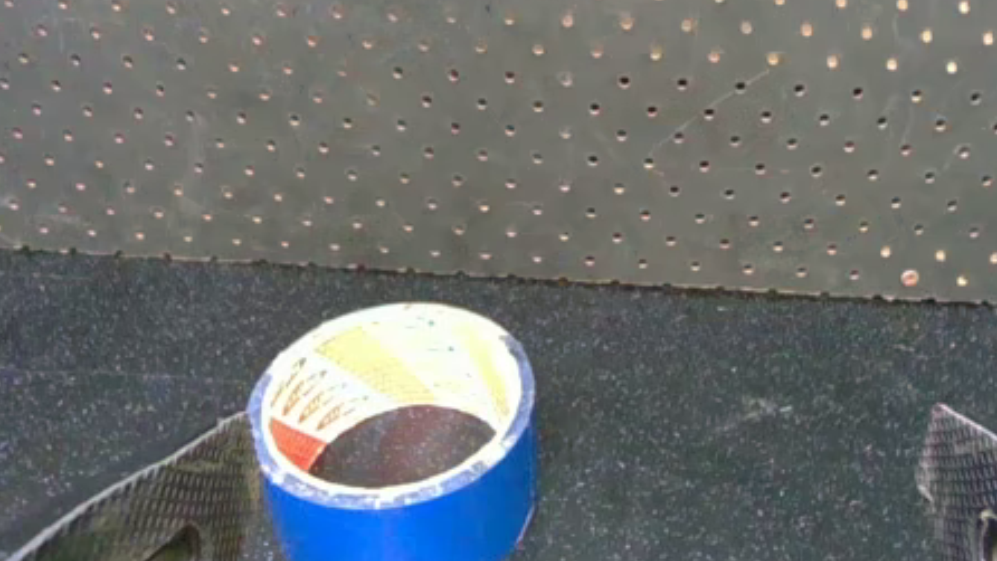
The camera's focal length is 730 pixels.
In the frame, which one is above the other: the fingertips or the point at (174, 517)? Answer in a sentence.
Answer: In the frame, the fingertips are above the point at (174, 517).
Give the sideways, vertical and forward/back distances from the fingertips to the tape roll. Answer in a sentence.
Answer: The fingertips need to go 0.050 metres left, 0.112 metres down and 0.065 metres forward.
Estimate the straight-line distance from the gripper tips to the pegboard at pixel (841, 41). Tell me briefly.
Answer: Estimated at 0.255 metres.
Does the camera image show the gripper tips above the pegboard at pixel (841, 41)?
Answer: No.
